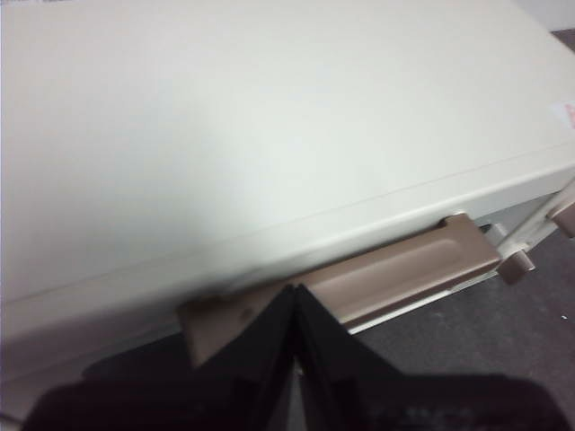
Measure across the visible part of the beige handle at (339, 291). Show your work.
Actual span ≈ 2.6 cm
Opposite edges: (331, 265), (352, 327)
Span in the image = sqrt((352 - 331)^2 + (327 - 265)^2) = 65 px
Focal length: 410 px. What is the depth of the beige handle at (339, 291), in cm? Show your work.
Depth = focal length * actual span / span in the image = 410 * 2.6 / 65 = 16.4 cm
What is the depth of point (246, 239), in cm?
15.4
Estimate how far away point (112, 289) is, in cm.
13.6
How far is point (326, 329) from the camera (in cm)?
9.7
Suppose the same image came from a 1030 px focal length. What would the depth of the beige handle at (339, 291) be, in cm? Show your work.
Depth = focal length * actual span / span in the image = 1030 * 2.6 / 65 = 41.2 cm
